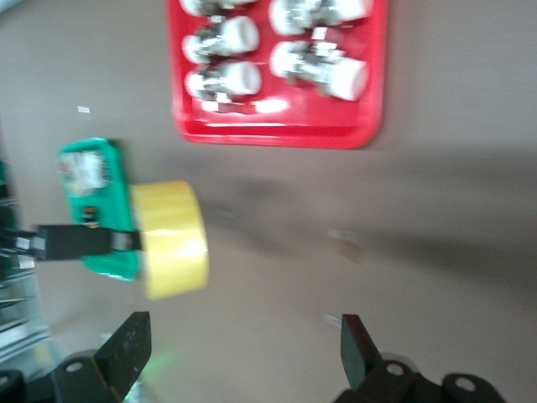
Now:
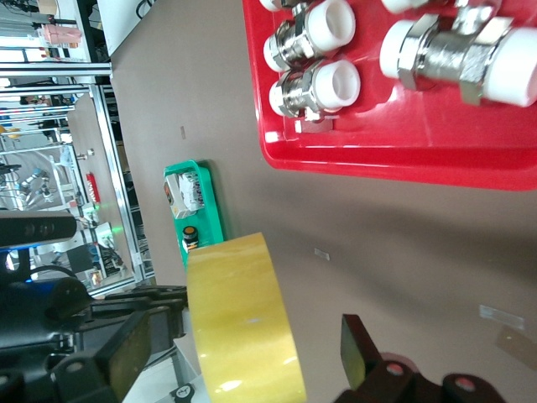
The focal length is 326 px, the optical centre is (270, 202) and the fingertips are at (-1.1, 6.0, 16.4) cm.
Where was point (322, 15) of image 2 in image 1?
[234, 27]
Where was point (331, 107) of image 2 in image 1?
[239, 95]
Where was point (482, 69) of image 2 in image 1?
[329, 76]
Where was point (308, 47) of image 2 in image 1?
[224, 48]
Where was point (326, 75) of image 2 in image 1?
[237, 70]
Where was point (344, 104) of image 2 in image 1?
[249, 93]
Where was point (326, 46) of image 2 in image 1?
[237, 50]
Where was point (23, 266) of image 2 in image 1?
out of view
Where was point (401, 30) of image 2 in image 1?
[287, 47]
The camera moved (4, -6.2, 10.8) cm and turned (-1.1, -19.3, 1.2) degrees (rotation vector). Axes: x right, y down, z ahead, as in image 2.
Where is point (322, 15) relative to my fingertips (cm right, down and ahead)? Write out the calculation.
Match in image 1: (234, 27)
Lens distortion: small, but the point shifts too little to triangulate reliably
Depth by eye ≈ 28.1 cm
Right of the camera ≈ 4.5 cm
Down from the camera ≈ -16.3 cm
Offset = (right, down, depth) − fingertips = (4.5, -16.3, 28.1) − (-1.1, 6.0, 16.4) = (5.6, -22.3, 11.7) cm
Between the fingers? no
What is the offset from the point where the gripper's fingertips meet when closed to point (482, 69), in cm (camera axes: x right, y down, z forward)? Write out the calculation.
Match in image 1: (329, 76)
Lens distortion: small, but the point shifts too little to triangulate reliably
Depth by eye ≈ 18.9 cm
Right of the camera ≈ 12.5 cm
Down from the camera ≈ -7.9 cm
Offset = (right, down, depth) − fingertips = (12.5, -7.9, 18.9) − (-1.1, 6.0, 16.4) = (13.6, -13.9, 2.5) cm
Between the fingers? no
